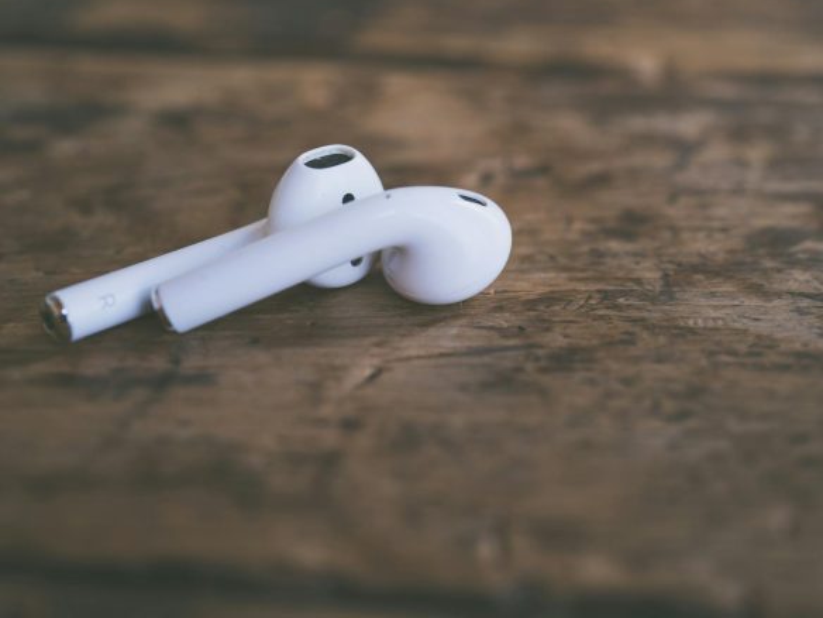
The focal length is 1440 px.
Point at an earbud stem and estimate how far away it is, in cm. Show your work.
Location: (276, 264)
Endpoints: (158, 312), (392, 213)
Span in the image = sqrt((392 - 158)^2 + (312 - 213)^2) = 254 px
Actual span: about 2.9 cm
Distance from the camera = focal length * actual span / span in the image = 1440 * 2.9 / 254 = 16.4 cm
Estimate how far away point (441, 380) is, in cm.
16.6
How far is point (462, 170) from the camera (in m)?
0.219
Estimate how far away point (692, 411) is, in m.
0.162
